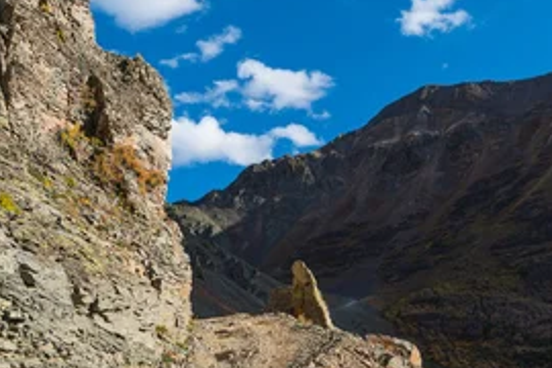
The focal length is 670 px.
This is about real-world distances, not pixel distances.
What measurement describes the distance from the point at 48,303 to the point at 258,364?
7303mm

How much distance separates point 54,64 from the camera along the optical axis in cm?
2084

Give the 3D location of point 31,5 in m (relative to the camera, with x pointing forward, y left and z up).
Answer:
(21.06, 7.63, 5.61)

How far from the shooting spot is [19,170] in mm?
17739

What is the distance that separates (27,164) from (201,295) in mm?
40009

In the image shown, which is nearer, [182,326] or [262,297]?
[182,326]

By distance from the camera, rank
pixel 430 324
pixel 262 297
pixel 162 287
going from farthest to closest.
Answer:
pixel 262 297, pixel 430 324, pixel 162 287

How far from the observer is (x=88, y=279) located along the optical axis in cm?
1737

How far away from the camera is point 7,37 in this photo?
1908cm

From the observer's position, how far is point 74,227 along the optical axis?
59.6 ft

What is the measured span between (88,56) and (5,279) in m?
10.5

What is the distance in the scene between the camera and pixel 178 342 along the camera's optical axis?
20.9m

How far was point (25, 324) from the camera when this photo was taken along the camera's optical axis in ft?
48.5

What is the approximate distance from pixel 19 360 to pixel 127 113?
10824mm

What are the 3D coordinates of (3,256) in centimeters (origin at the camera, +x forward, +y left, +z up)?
(1489, 596, -158)

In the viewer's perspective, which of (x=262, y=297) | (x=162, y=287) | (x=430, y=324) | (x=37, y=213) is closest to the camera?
(x=37, y=213)

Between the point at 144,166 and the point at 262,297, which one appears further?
the point at 262,297

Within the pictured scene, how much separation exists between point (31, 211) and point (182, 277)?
683 centimetres

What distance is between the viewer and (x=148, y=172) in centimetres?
2277

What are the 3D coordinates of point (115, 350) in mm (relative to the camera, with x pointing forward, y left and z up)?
(17451, 4103, -4265)

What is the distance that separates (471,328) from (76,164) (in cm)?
4829

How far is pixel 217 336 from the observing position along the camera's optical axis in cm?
2517
